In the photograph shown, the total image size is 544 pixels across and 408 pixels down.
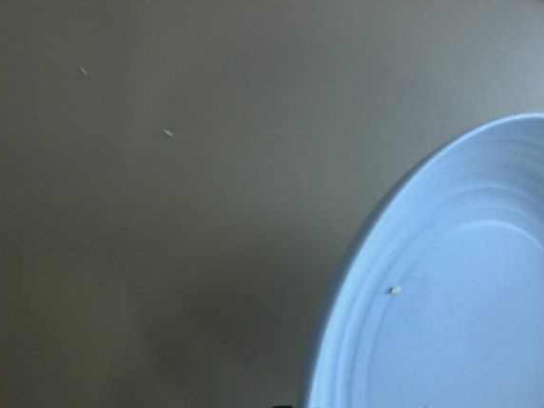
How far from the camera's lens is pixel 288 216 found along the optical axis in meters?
0.232

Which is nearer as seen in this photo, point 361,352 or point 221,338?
point 361,352

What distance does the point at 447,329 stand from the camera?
20.7cm

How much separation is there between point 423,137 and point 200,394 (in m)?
0.185

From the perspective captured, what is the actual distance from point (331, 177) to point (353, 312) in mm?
80

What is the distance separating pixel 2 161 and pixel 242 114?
0.360ft

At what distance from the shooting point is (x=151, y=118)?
0.207m

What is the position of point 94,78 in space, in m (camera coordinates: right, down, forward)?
(-0.080, -0.057, 0.198)

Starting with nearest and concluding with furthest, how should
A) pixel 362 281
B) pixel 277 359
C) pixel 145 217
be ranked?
pixel 362 281 < pixel 145 217 < pixel 277 359

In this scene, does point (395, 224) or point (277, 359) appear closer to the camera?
point (395, 224)

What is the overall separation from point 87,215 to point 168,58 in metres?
0.083

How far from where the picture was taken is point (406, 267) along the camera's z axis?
0.651 feet

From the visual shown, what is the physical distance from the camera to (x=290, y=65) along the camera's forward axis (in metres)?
0.230

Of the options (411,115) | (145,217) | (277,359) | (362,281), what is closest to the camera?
(362,281)

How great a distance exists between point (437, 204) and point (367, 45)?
10.3 cm

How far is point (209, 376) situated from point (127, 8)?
18.1 cm

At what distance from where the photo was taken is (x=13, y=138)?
7.41 inches

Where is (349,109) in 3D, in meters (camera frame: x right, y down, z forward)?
(0.042, -0.052, 0.242)

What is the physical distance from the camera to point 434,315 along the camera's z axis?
0.204 m

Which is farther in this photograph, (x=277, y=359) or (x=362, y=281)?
(x=277, y=359)

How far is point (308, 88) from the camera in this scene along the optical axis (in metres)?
0.234

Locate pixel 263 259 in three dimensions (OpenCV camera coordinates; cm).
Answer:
(-0.4, 2.8, 22.8)

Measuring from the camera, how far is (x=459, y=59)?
0.867 feet
